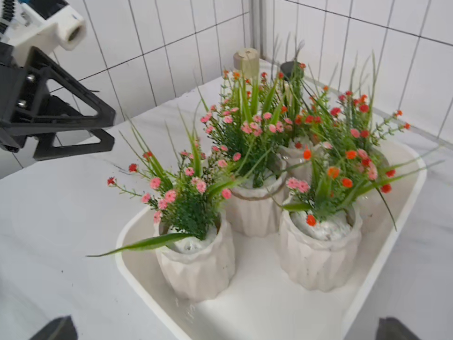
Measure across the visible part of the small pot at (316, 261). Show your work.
True size ≈ 8.1 cm
Edges: (279, 243), (357, 250)
Size in pixels = √((357 − 279)² + (250 − 243)²) = 78 px
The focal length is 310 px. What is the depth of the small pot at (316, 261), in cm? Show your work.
Depth = focal length × true size / size in pixels = 310 × 8.1 / 78 = 32.2 cm
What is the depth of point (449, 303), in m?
0.342
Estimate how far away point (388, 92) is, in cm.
59.2
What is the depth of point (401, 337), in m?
0.084
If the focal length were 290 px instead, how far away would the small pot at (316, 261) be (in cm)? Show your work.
Depth = focal length × true size / size in pixels = 290 × 8.1 / 78 = 30.1 cm
